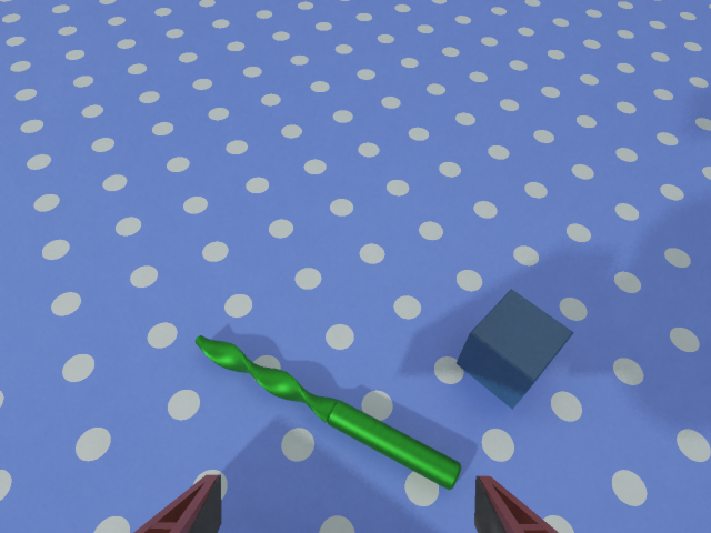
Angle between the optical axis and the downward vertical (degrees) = 36
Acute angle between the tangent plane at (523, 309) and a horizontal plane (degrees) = 0
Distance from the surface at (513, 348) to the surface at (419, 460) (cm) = 5.6
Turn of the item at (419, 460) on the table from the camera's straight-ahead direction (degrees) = 65
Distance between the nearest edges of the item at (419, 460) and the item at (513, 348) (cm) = 3.5
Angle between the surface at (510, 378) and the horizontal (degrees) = 90
